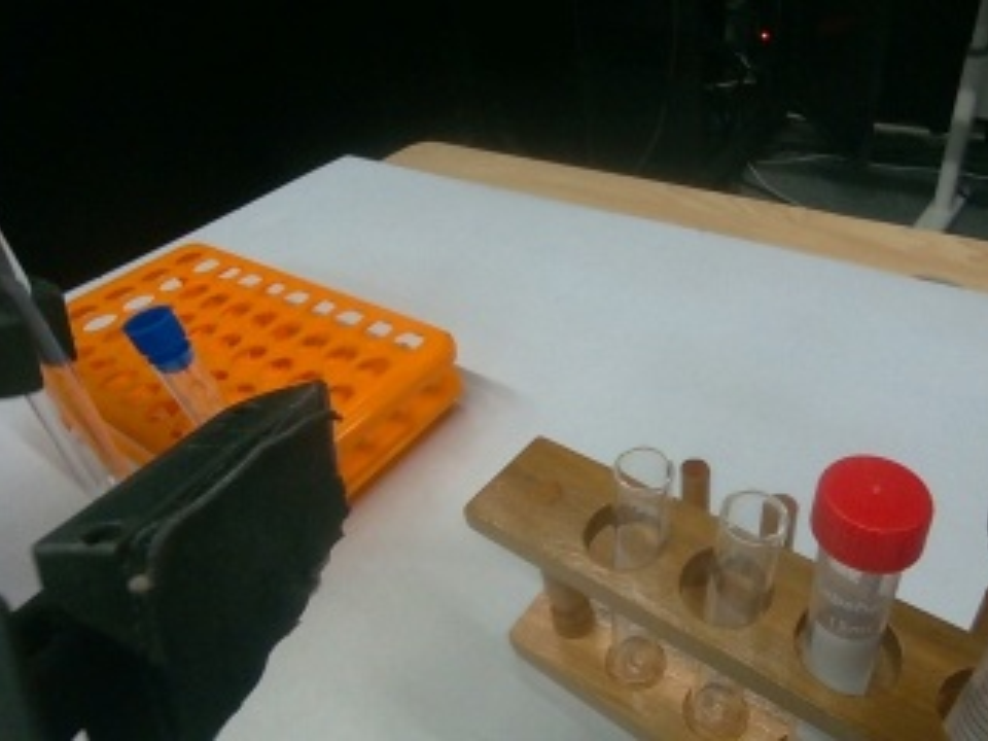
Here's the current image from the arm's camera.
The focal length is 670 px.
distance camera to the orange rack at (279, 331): 0.35 m
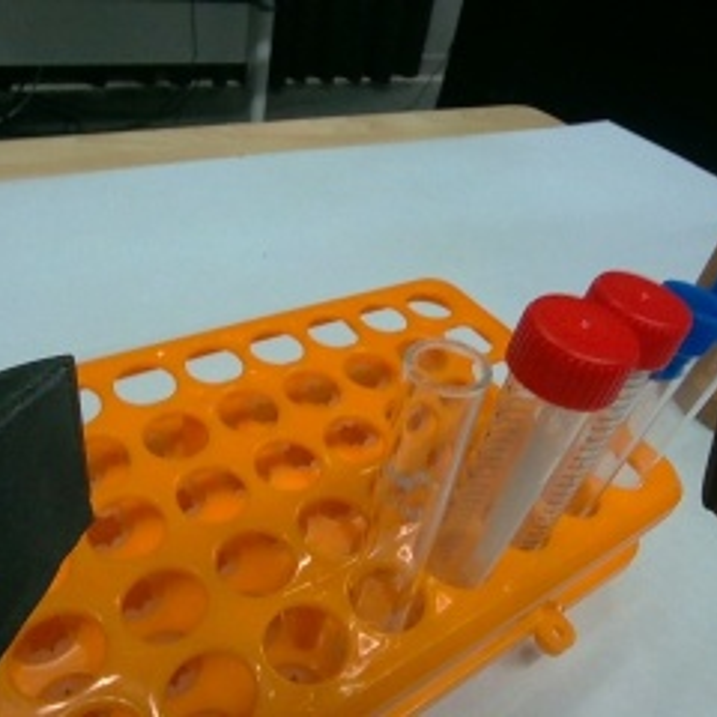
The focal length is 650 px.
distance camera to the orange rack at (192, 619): 0.14 m
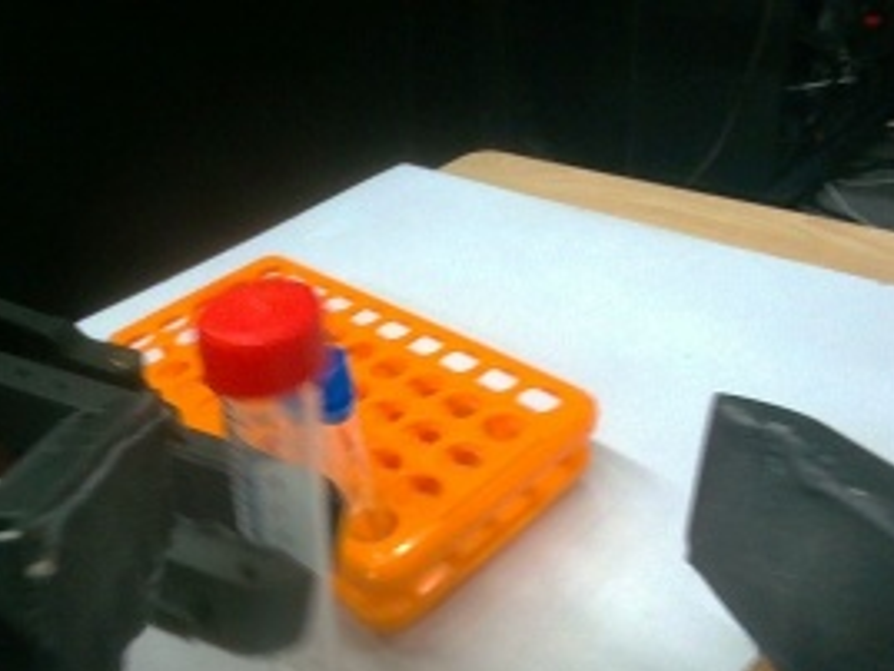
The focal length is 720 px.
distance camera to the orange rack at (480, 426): 0.29 m
